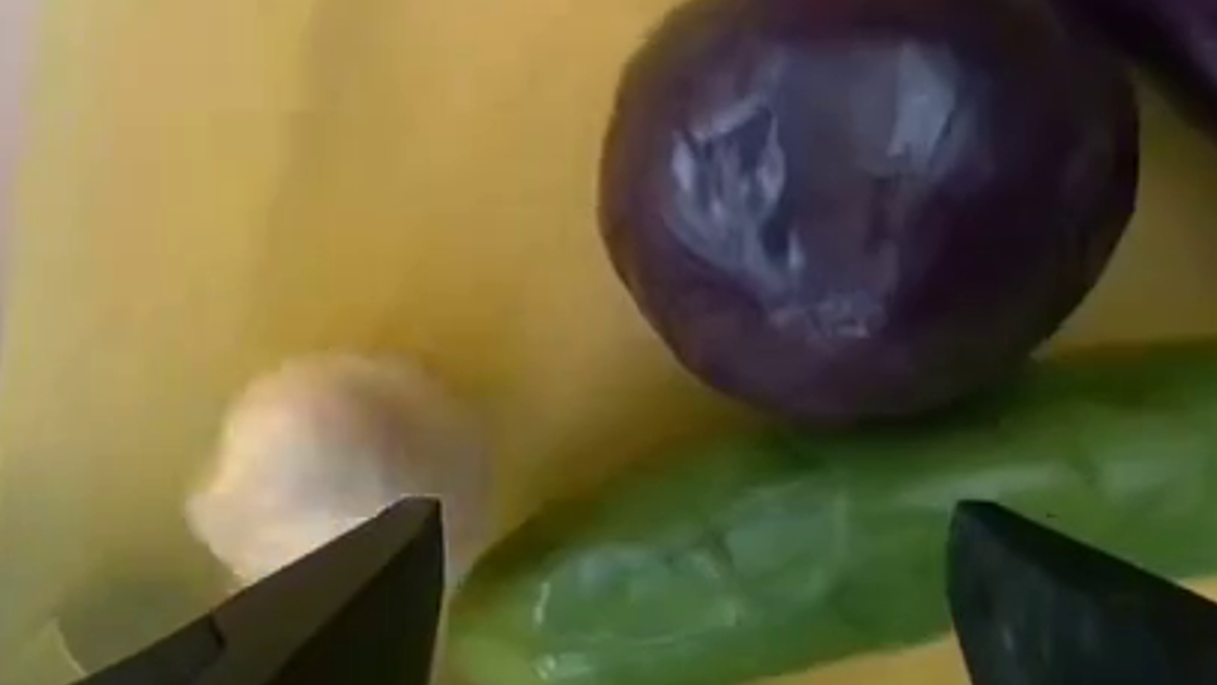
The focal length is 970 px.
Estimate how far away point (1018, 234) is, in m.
0.11
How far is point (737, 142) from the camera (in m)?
0.11
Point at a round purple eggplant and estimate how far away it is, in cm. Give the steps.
Location: (871, 157)
Edge pixels: (691, 4), (1034, 346)
Size in pixels = √((1034 − 691)² + (346 − 4)²) = 484 px
True size ≈ 5.8 cm
Distance = focal length × true size / size in pixels = 970 × 5.8 / 484 = 11.6 cm
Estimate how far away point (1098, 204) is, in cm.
11.0
